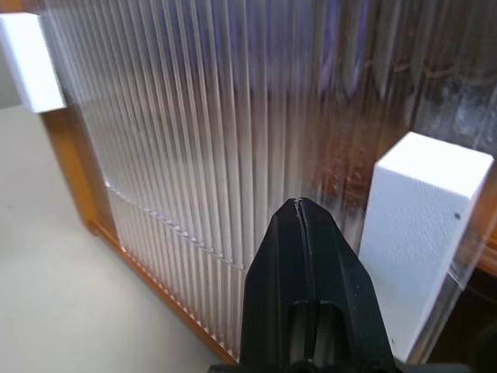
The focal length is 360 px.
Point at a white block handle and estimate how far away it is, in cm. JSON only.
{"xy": [422, 236], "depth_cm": 7.9}
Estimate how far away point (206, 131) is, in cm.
13.3
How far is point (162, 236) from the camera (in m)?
0.210
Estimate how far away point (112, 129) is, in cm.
18.2
